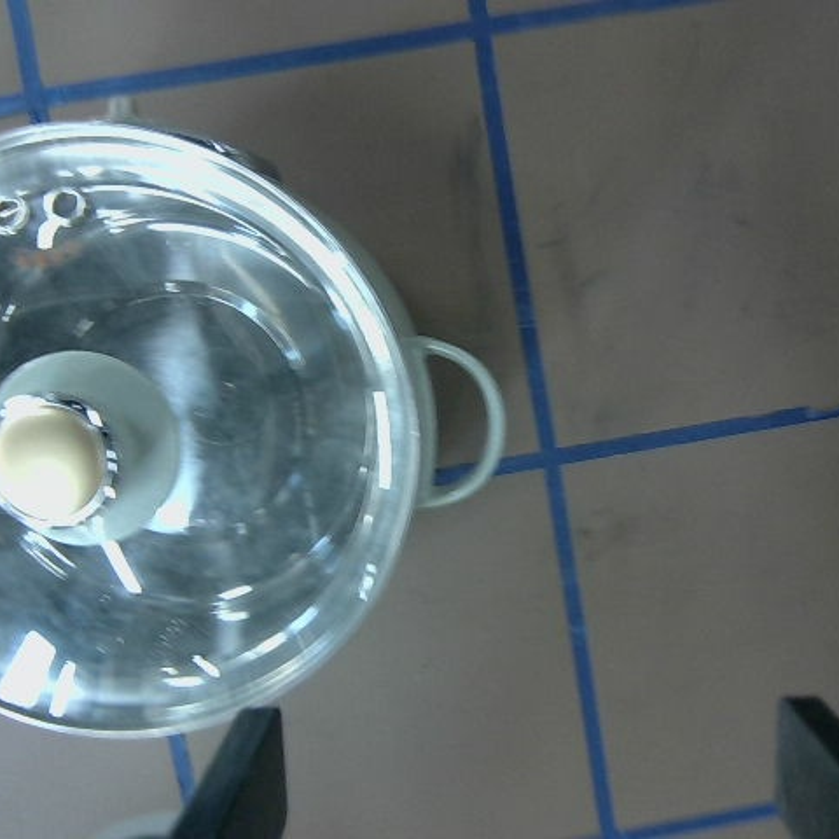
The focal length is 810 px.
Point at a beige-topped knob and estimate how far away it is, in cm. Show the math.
Position in the image: (46, 450)
Edges: (48, 404), (48, 523)
Apparent size = 523 − 404 = 119 px
Actual size ≈ 4.1 cm
Distance = focal length × actual size / apparent size = 810 × 4.1 / 119 = 27.9 cm
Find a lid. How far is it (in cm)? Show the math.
Position in the image: (158, 411)
Edges: (159, 133), (159, 731)
Apparent size = 731 − 133 = 598 px
Actual size ≈ 24.2 cm
Distance = focal length × actual size / apparent size = 810 × 24.2 / 598 = 32.8 cm
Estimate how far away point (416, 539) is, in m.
0.478
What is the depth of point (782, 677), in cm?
50.1
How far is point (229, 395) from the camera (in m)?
0.374
